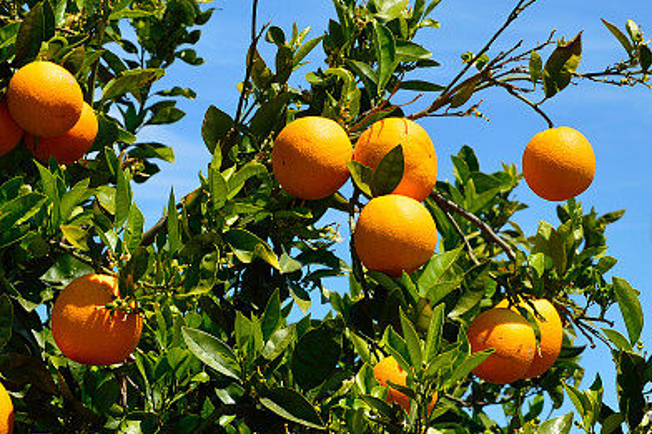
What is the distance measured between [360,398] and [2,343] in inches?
28.0

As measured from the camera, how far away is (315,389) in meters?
2.27

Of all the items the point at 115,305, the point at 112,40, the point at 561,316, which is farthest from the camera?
the point at 112,40

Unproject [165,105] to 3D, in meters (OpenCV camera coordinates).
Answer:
(-0.48, -0.34, 3.36)

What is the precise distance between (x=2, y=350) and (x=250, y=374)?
0.50 metres

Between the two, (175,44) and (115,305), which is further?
(175,44)

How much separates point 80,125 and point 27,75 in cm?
22

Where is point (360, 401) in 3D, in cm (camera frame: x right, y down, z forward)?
(7, 37, 218)

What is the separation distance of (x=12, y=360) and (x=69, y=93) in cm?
57

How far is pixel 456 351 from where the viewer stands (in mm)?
2061

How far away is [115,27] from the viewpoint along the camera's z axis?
3.15 metres

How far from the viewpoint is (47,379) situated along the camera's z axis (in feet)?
7.46

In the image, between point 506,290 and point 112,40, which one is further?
point 112,40

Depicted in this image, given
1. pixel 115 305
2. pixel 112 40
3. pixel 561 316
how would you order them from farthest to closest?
pixel 112 40 → pixel 561 316 → pixel 115 305

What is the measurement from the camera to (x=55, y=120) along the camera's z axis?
238 cm

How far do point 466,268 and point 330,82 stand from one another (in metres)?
0.56

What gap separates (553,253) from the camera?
2.34 meters

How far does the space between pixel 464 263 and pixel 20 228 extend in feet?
3.52

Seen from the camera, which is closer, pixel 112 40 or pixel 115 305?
pixel 115 305

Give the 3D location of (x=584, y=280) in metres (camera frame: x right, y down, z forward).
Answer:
(0.76, 0.19, 3.22)

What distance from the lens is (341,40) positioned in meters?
2.71

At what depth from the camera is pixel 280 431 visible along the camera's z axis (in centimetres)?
224

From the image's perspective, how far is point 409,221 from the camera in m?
2.24
